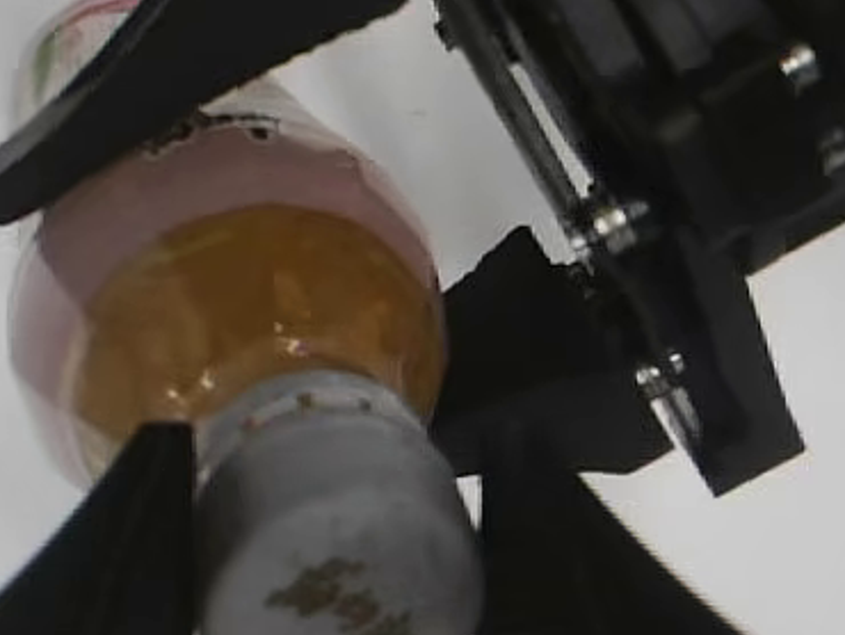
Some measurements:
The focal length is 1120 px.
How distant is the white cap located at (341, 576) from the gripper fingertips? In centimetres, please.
1.5cm

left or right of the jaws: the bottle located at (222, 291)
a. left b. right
a.

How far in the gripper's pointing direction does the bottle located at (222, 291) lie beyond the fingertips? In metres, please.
0.026m

